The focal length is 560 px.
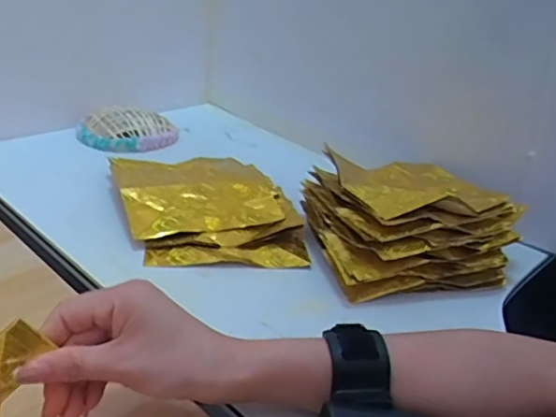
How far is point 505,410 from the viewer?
13.19 inches

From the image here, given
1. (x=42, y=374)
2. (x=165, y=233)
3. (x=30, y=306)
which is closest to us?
(x=42, y=374)

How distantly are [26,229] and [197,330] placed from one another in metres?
0.285

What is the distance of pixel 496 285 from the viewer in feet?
1.649

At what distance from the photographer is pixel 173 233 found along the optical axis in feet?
1.696

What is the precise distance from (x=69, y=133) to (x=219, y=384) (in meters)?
0.509

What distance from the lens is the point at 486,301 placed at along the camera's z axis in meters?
0.499

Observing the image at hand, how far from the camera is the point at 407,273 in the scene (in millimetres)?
469

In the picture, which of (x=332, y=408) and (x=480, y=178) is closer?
(x=332, y=408)

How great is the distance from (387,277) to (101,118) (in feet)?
1.443

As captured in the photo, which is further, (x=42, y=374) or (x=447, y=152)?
(x=447, y=152)

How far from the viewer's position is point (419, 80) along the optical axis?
696mm

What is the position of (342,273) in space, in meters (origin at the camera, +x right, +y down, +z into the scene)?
(0.053, 0.054, 0.466)

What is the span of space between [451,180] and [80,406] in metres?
0.418

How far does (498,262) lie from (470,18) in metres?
0.218

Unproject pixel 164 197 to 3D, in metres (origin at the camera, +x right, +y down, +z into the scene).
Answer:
(-0.112, -0.011, 0.553)

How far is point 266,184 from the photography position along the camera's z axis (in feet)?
1.995

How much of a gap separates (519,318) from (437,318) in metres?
0.309

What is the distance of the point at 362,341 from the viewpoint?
342 mm

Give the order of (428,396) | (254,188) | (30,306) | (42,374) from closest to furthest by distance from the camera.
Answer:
(42,374), (428,396), (30,306), (254,188)

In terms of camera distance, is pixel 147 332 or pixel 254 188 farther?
pixel 254 188

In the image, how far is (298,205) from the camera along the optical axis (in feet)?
1.837

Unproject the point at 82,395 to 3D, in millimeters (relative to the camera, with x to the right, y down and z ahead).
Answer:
(-111, 106, 320)
